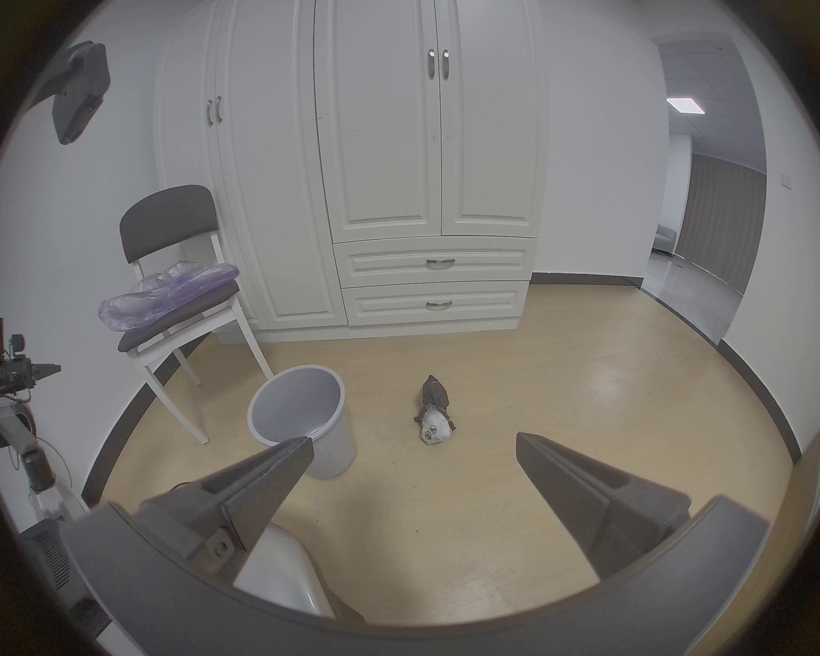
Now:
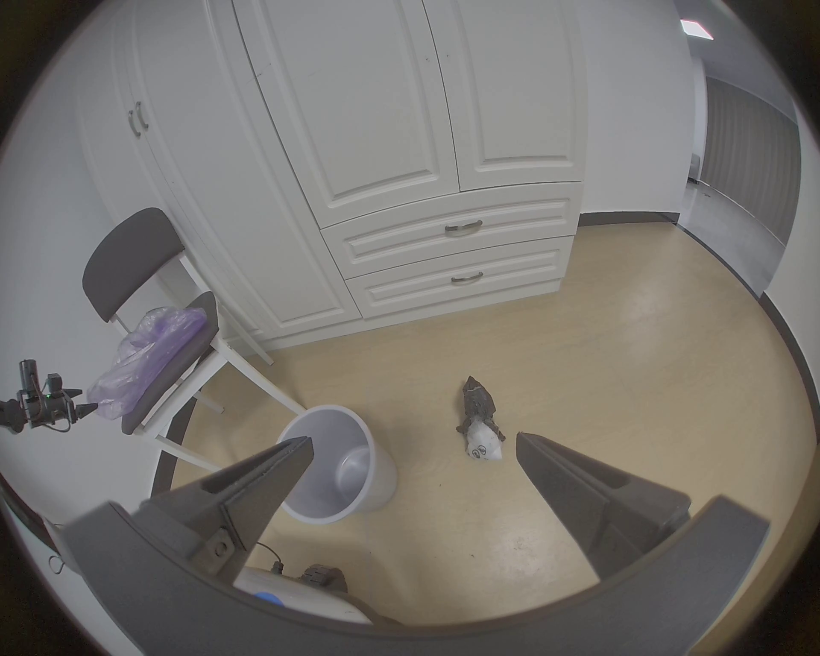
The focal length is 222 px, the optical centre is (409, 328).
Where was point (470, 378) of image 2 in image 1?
[430, 376]
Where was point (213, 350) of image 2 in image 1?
[227, 306]
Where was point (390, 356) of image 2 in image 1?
[366, 360]
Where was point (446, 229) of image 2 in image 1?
[427, 262]
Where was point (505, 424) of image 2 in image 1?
[456, 418]
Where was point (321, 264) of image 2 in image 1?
[326, 271]
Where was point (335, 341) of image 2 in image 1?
[319, 343]
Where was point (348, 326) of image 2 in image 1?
[334, 332]
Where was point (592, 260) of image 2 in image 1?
[551, 309]
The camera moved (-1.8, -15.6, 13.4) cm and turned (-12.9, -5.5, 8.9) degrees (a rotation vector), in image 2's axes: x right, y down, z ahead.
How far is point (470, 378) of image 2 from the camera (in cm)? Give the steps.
Same point in image 1: (430, 376)
Lens distortion: small
Without the rotation = (430, 376) rotated by (12.9, 5.5, -8.9) degrees = (454, 320)
Parallax in y = 320 − 378 = -58 px
Pixels from centre = 320 − 328 = -8 px
Depth = (focal length × move down − pixels from centre × move ahead) ÷ parallax = (222 × (-15.6) − (-8) × 13.4) ÷ (-58) = (-3463.2 − (-107.2)) ÷ (-58) = -3356 ÷ (-58) = 57.9 cm
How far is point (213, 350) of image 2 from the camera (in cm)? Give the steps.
Same point in image 1: (227, 306)
Lens distortion: too large to triangulate
Estimated depth ≈ 41.3 cm
